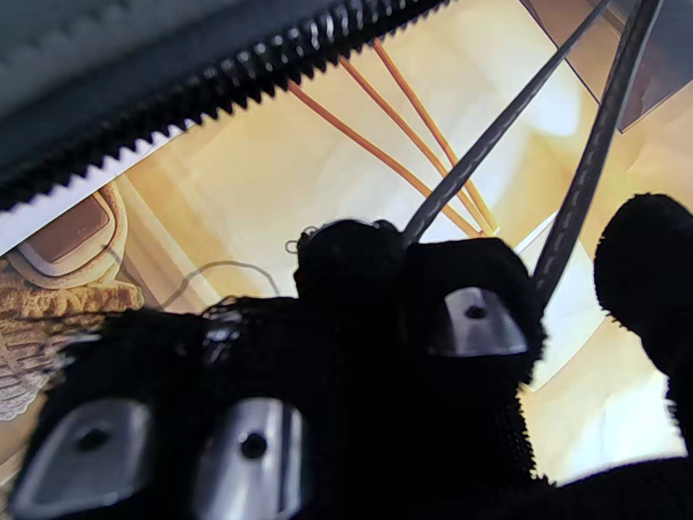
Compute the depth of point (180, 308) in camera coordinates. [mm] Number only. 464
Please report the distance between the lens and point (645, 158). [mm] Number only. 616
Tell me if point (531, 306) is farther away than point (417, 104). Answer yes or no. No.
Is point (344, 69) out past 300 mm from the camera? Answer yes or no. Yes.
